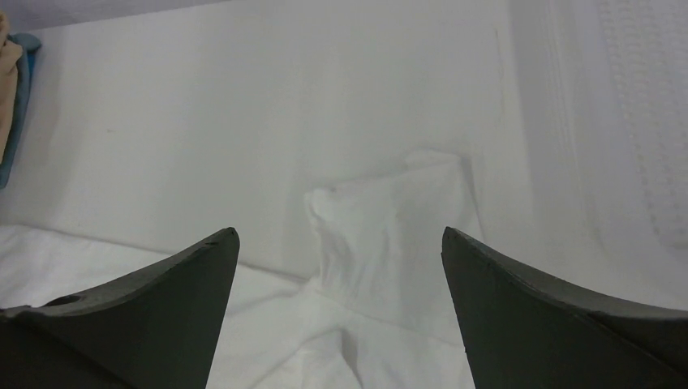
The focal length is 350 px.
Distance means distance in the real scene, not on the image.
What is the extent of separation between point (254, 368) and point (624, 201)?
12.45 inches

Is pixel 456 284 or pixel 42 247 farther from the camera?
pixel 42 247

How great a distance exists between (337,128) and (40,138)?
379mm

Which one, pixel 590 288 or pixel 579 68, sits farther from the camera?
pixel 579 68

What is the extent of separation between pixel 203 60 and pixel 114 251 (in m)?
0.233

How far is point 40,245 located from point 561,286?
47.8 centimetres

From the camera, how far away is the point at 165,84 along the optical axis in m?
0.410

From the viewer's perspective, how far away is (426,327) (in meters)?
0.266

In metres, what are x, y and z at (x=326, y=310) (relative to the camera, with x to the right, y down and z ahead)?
(-0.013, 0.094, 0.286)

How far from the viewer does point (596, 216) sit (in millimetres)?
263

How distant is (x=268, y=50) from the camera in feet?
1.280

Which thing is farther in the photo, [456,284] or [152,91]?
[152,91]

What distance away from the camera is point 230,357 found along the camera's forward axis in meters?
0.290

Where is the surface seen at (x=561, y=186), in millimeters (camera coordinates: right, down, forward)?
(173, -7, 276)

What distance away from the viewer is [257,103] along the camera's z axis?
14.57 inches

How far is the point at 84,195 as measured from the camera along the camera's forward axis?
0.384m

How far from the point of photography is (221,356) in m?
0.293

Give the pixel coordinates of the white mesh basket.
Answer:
[641,121]
